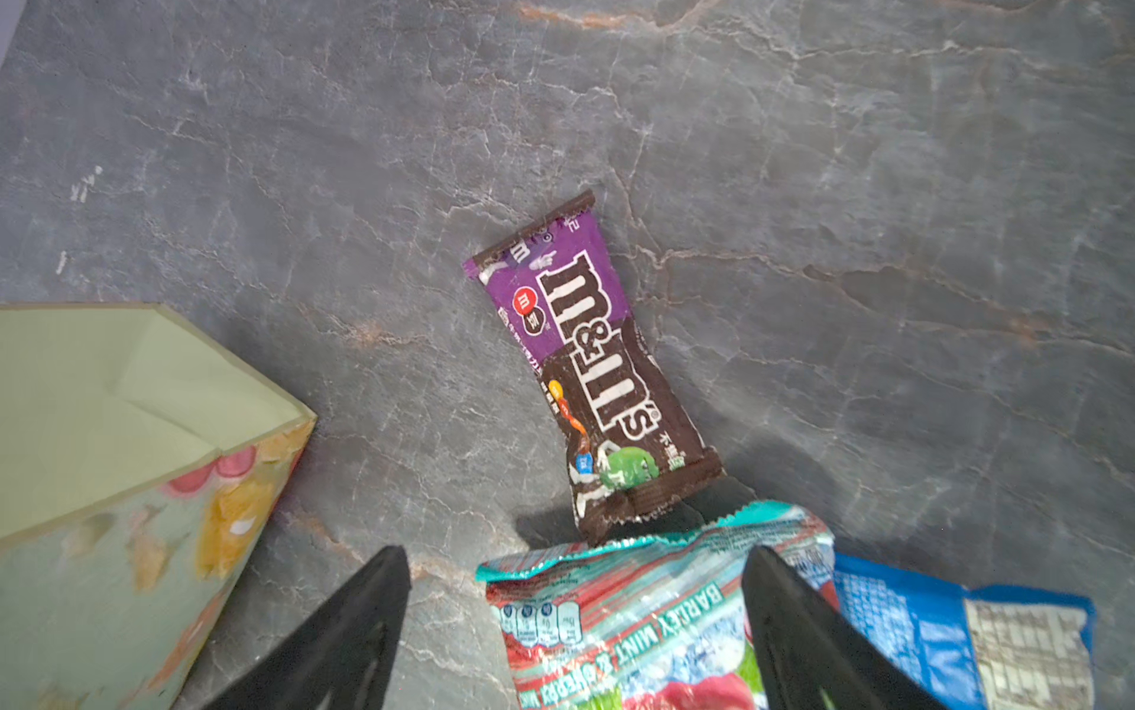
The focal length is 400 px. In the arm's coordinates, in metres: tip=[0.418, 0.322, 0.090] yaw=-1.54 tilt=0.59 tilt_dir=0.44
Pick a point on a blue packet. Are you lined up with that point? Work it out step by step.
Blue packet: at (959, 633)
Where the gripper would land: (609, 504)
Error right in the picture ≈ 0.101 m
Error up in the picture ≈ -0.025 m
Picture right, in the arm's axes = (cos(yaw), sin(yaw)) = (cos(-1.54), sin(-1.54)) = (0.031, -1.000)
Picture up, in the arm's axes = (-sin(yaw), cos(yaw)) = (1.000, 0.031)
Move = error right × picture right + error up × picture up = 0.101 × (0.031, -1.000) + (-0.025) × (1.000, 0.031) = (-0.022, -0.102) m
Goal = tip + move = (0.418, 0.322) + (-0.022, -0.102) = (0.396, 0.220) m
Distance to move = √((-0.022)² + (-0.102)²) = 0.104 m
Lined up (within 0.02 m)? 0.104 ≥ 0.02, so no
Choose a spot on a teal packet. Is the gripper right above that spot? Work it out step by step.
Teal packet: at (644, 627)
Where the gripper would land: (609, 504)
Error right in the picture ≈ 0.013 m
Error up in the picture ≈ -0.034 m
Picture right, in the arm's axes = (cos(yaw), sin(yaw)) = (cos(-1.54), sin(-1.54)) = (0.031, -1.000)
Picture up, in the arm's axes = (-sin(yaw), cos(yaw)) = (1.000, 0.031)
Move = error right × picture right + error up × picture up = 0.013 × (0.031, -1.000) + (-0.034) × (1.000, 0.031) = (-0.034, -0.014) m
Goal = tip + move = (0.418, 0.322) + (-0.034, -0.014) = (0.384, 0.308) m
Distance to move = √((-0.034)² + (-0.014)²) = 0.037 m
Lined up (within 0.02 m)? 0.037 ≥ 0.02, so no
